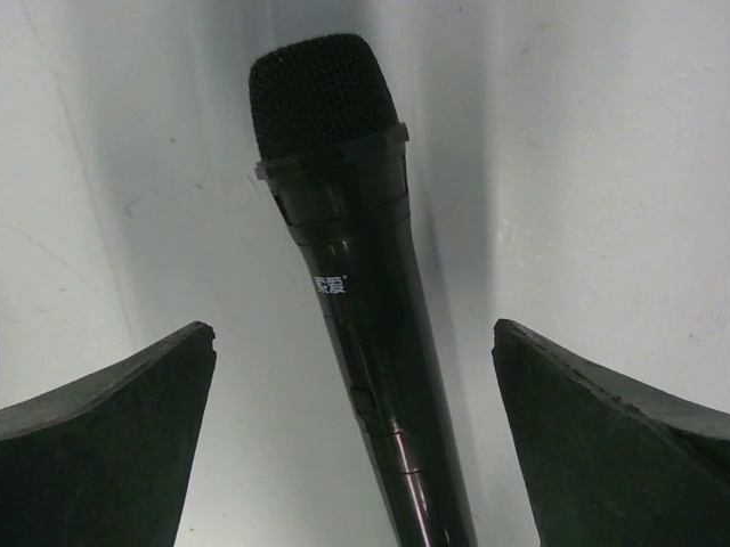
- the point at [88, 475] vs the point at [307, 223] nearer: the point at [88, 475]
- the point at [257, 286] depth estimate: 8.0 in
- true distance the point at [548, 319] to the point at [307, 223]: 4.2 in
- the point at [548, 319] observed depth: 7.8 in
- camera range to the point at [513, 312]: 7.8 in
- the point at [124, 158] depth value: 7.5 in
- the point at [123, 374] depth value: 3.9 in
